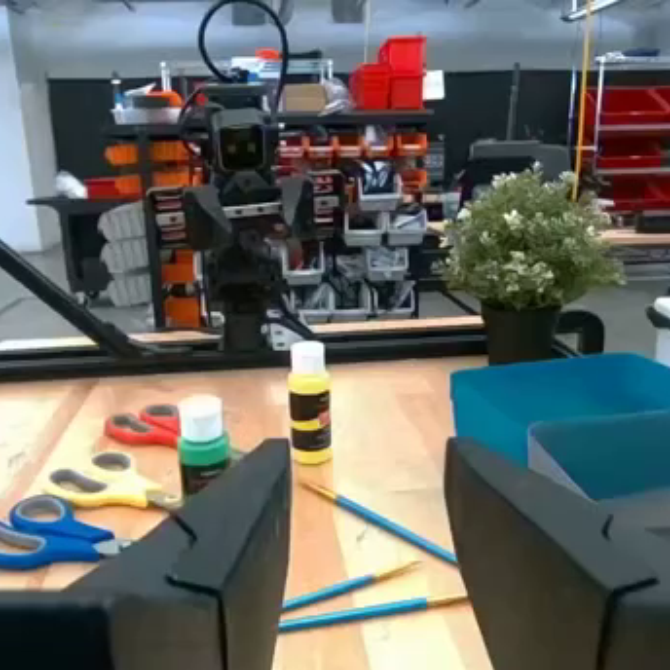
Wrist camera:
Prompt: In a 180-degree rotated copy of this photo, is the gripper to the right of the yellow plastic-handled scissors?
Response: no

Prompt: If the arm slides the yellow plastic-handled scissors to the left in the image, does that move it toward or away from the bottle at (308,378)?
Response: away from

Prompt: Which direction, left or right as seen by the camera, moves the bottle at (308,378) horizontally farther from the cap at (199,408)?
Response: right

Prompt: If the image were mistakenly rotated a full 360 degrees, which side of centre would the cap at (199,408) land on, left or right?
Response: left

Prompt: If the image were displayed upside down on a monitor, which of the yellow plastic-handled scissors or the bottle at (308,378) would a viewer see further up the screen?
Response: the yellow plastic-handled scissors

